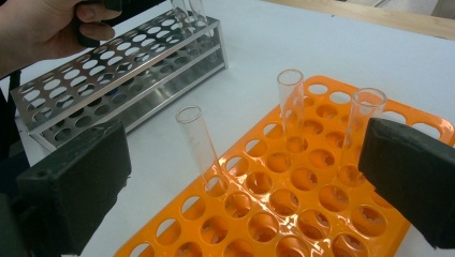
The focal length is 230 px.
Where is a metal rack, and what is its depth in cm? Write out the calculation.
Position in the image: (123, 80)
Edge pixels: (28, 132), (221, 34)
Span in the image = sqrt((221 - 28)^2 + (132 - 34)^2) = 216 px
Real span: about 24.2 cm
Distance = focal length * real span / span in the image = 230 * 24.2 / 216 = 25.8 cm
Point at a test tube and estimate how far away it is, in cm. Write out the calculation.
Position in the image: (188, 116)
Edge pixels: (192, 154), (212, 147)
Span in the image = sqrt((212 - 192)^2 + (154 - 147)^2) = 21 px
Real span: about 1.3 cm
Distance = focal length * real span / span in the image = 230 * 1.3 / 21 = 14.2 cm
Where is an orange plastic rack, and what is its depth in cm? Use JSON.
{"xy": [296, 209], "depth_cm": 15.4}
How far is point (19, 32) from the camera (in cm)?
24.6
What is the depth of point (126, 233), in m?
0.210
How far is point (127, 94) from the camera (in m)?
0.277
